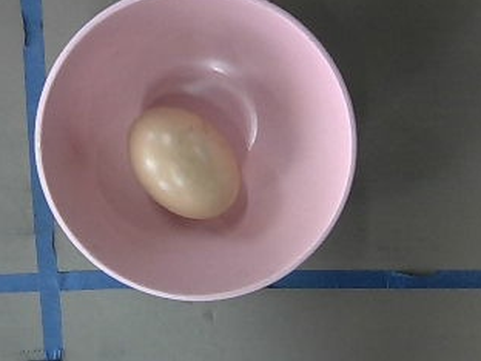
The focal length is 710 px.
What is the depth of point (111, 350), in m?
0.373
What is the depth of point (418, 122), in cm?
34.9
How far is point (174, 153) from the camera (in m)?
0.324
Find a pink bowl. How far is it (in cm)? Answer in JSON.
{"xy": [211, 50], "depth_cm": 33.4}
